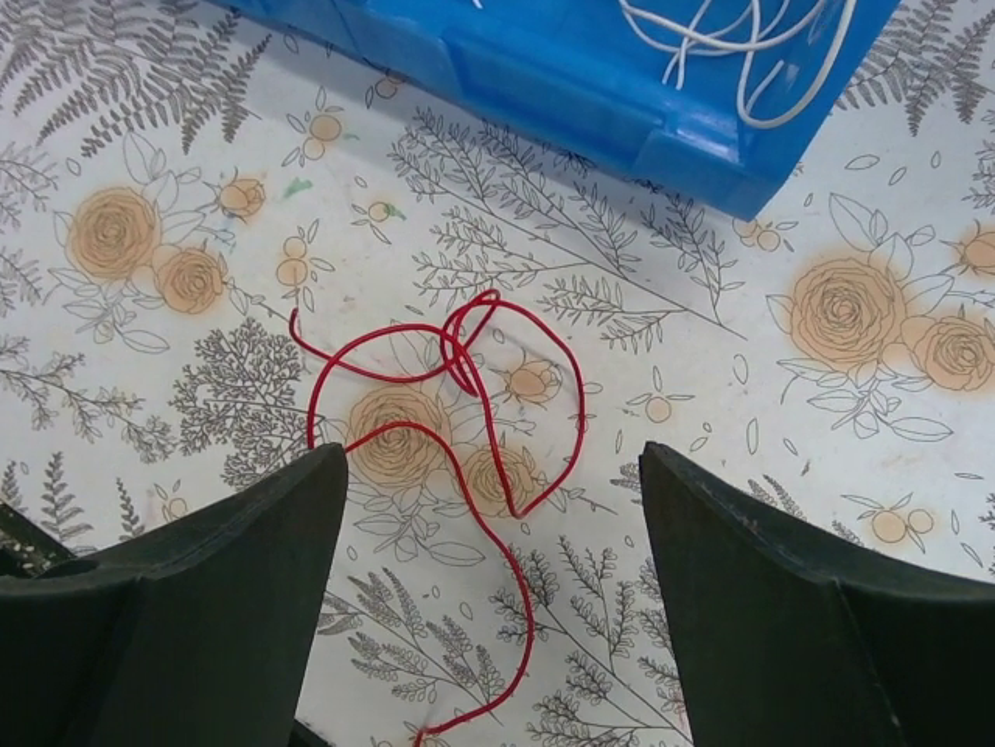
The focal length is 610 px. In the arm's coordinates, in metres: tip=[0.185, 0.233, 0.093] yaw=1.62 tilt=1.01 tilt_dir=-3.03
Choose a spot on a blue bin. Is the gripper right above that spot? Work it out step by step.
Blue bin: pixel (557, 70)
Going straight down, the gripper lands at: (516, 461)
Offset right in the image ≈ 0.017 m
Offset up in the image ≈ 0.116 m
Image right, in the arm's axes = (cos(yaw), sin(yaw)) = (cos(1.62), sin(1.62)) = (-0.049, 0.999)
Image up, in the arm's axes = (-sin(yaw), cos(yaw)) = (-0.999, -0.049)
Move = offset right × image right + offset up × image up = 0.017 × (-0.049, 0.999) + 0.116 × (-0.999, -0.049) = (-0.117, 0.011) m
New position = tip + move = (0.185, 0.233) + (-0.117, 0.011) = (0.068, 0.244) m
Distance to move = √((-0.117)² + 0.011²) = 0.118 m
Lined up (within 0.02 m)? 0.118 ≥ 0.02, so no
